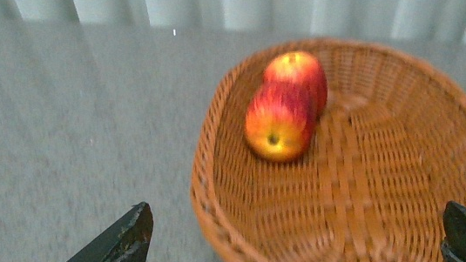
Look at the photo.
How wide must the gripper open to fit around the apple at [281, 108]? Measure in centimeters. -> about 6.1cm
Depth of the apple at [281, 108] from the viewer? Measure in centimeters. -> about 29.5cm
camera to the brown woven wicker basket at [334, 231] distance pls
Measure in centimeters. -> about 26.4cm
